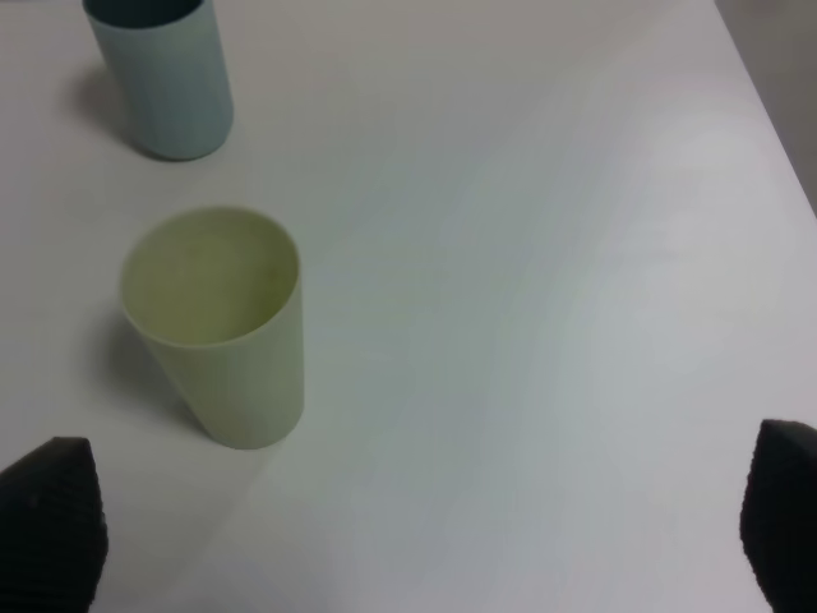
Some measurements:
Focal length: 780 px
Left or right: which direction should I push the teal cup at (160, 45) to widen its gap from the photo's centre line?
left
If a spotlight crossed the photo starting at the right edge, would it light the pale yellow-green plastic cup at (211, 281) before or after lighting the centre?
after
